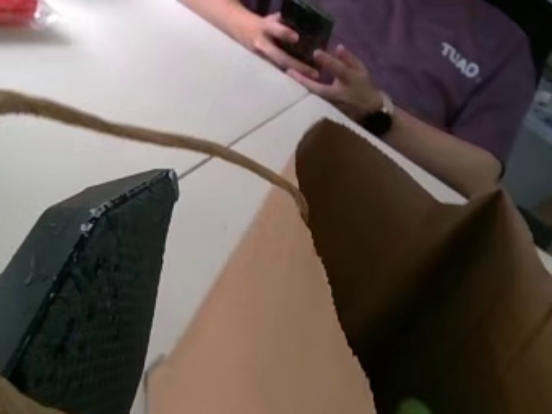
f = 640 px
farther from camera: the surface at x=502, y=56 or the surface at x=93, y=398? surface at x=502, y=56
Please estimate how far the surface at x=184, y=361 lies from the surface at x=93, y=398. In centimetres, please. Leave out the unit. 20.3
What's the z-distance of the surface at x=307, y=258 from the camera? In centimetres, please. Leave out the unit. 19.1
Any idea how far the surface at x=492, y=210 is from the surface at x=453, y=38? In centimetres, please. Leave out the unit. 90.8
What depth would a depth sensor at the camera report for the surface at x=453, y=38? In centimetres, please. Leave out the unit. 108.9
